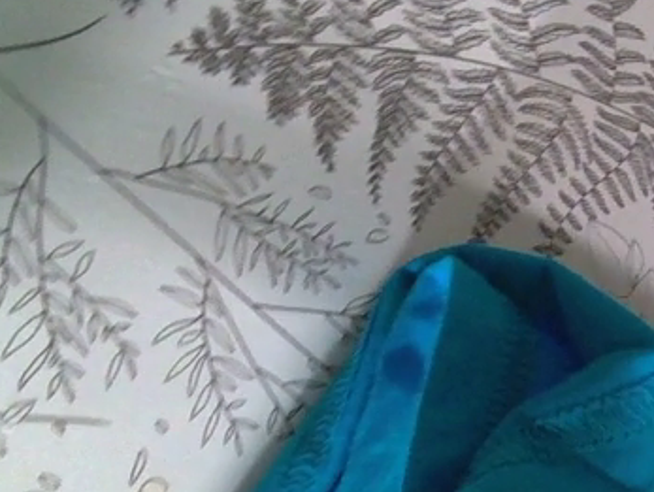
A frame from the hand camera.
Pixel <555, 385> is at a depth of 17.2 cm.
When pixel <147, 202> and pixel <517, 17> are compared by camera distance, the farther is pixel <517, 17>.
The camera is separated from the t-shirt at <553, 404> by 15.1 cm.
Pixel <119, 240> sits 14.9 cm from the camera.
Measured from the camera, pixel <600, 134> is 19.3 cm away.
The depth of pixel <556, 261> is 17.7 cm.
